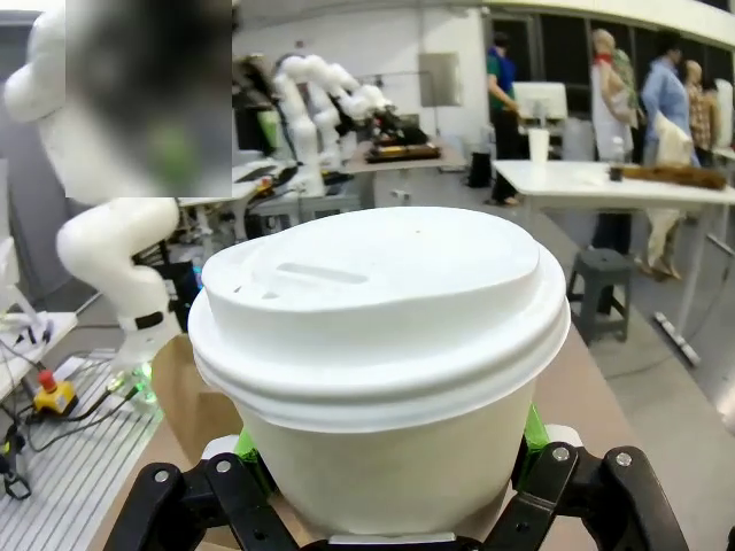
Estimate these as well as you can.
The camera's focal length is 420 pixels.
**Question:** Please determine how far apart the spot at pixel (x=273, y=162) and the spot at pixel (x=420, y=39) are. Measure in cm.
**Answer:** About 388.2 cm.

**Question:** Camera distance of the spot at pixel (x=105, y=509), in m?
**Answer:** About 0.515 m.

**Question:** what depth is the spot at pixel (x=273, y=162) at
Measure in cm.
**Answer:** The camera is 293.0 cm from the spot at pixel (x=273, y=162).

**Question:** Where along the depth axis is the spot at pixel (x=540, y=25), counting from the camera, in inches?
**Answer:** Somewhere near 196.4 in.

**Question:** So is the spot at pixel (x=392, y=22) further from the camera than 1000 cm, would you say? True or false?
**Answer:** false

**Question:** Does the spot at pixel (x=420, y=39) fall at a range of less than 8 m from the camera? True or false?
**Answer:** true

